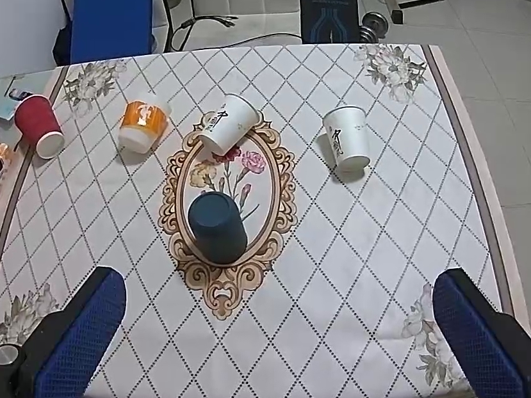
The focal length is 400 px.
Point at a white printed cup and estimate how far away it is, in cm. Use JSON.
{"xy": [346, 123], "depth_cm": 59.5}
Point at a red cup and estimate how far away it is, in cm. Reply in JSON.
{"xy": [36, 123], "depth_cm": 61.7}
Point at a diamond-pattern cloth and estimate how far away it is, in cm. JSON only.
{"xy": [328, 334], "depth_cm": 47.1}
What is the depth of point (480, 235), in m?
0.539
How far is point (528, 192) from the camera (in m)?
1.362
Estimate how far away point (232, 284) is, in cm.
51.6
